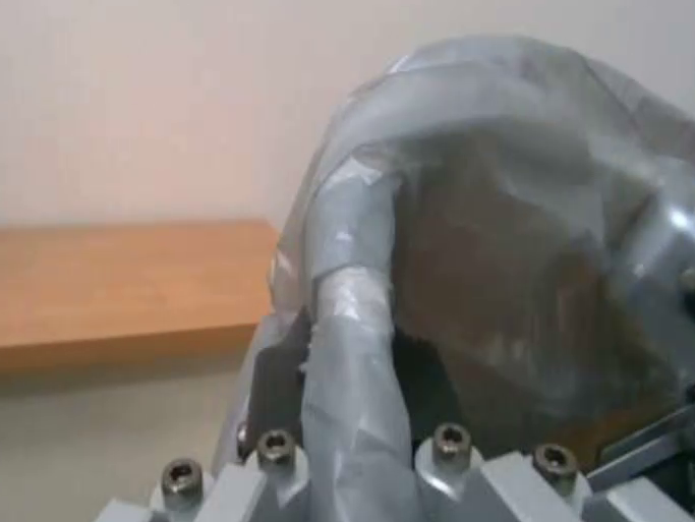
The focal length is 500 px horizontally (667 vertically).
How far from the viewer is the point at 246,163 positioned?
26.10 inches

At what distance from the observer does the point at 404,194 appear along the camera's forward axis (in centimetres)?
15.7

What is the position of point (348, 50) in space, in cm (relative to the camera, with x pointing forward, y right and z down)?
(69.3, 0.0, -21.3)

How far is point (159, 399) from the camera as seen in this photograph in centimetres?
35.9

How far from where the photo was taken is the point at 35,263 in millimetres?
441

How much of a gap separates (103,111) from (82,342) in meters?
0.359

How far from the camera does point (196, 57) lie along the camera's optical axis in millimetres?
617

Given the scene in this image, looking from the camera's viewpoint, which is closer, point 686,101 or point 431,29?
point 431,29

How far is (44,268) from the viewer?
42.8 centimetres

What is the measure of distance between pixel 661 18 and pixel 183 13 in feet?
2.531

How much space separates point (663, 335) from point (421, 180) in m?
0.098

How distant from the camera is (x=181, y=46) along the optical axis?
608 mm

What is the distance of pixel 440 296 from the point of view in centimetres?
17.7

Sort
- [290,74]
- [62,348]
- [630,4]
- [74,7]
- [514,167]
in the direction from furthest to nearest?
[630,4]
[290,74]
[74,7]
[62,348]
[514,167]

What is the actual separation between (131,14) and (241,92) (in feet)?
0.480

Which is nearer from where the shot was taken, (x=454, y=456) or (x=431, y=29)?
(x=454, y=456)

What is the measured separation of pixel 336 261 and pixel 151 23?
55.4cm

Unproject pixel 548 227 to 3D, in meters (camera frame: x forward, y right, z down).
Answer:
(0.173, 0.067, -0.008)

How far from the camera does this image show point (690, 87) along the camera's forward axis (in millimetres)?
940

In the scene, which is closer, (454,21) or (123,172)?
(123,172)

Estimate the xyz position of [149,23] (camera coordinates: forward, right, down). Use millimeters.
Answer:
(590, -238, -213)

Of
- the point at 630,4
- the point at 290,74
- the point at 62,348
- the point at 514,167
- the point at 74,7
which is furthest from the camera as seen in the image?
the point at 630,4

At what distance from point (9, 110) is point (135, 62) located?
14.9 centimetres
